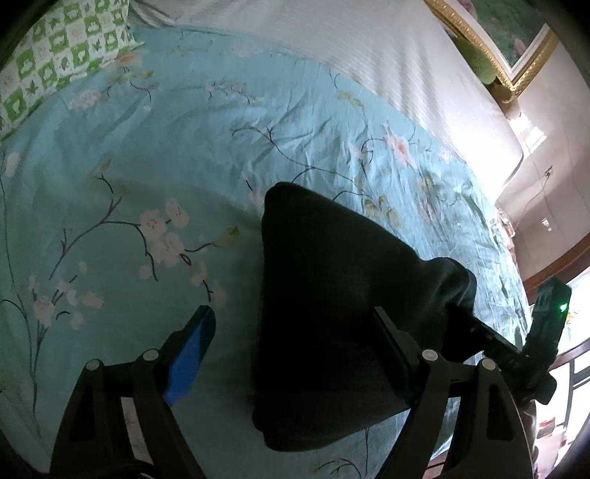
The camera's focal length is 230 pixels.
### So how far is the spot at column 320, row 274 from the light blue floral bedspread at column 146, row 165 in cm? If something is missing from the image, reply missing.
19.0 cm

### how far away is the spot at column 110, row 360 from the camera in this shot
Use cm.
10.1 cm

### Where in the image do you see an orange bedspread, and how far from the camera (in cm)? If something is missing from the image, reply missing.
missing

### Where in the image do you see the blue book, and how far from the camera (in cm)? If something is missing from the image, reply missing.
missing

